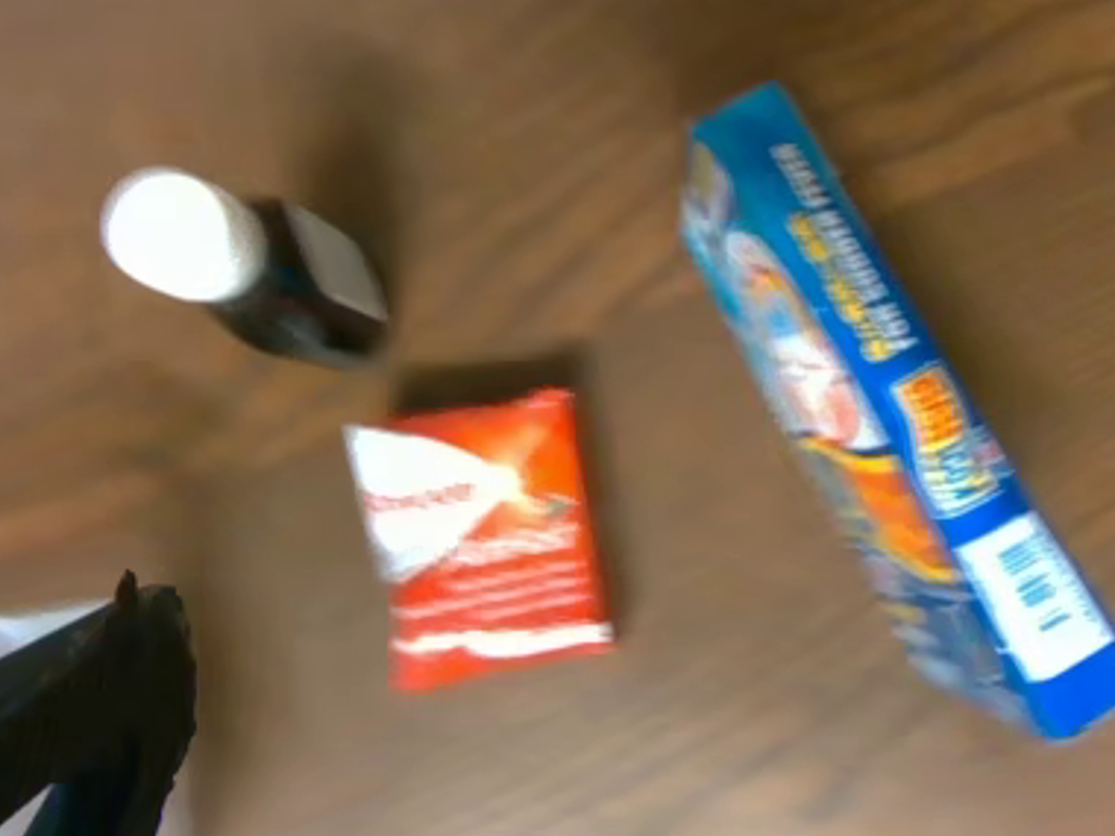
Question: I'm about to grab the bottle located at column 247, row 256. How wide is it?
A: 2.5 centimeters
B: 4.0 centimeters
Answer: B

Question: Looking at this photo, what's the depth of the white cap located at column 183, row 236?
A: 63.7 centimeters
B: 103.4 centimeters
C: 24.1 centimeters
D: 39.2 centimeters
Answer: C

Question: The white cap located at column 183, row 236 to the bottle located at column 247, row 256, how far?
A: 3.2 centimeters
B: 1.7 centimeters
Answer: B

